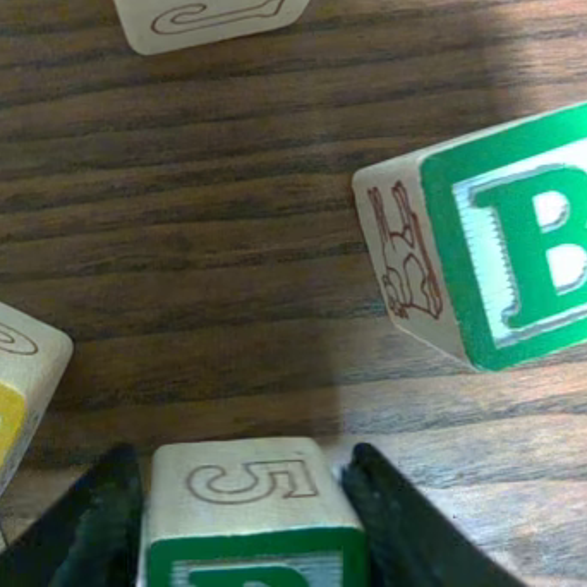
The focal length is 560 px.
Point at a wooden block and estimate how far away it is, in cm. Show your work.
Location: (251, 505)
Endpoints: (143, 512), (354, 512)
Size in pixels = 354 - 143 = 211 px
Physical size ≈ 2.9 cm
Depth = focal length · physical size / size in pixels = 560 · 2.9 / 211 = 7.7 cm
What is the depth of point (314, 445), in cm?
9.6
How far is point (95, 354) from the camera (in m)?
0.098
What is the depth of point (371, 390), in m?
0.104
